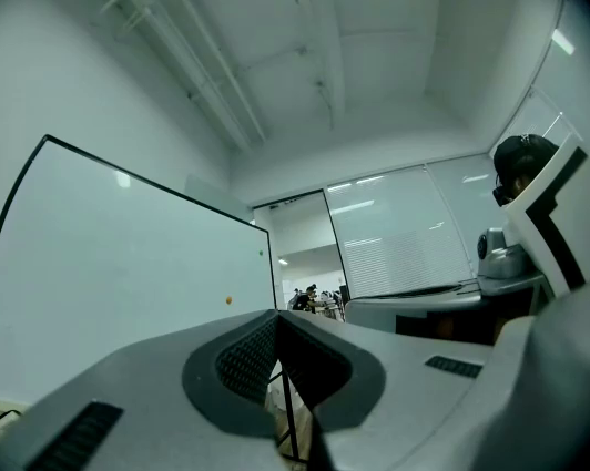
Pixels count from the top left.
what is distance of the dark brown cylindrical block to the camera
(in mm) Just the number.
not visible
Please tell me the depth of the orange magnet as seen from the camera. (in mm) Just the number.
665
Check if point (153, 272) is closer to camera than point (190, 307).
yes
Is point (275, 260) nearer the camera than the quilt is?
no quilt in this image
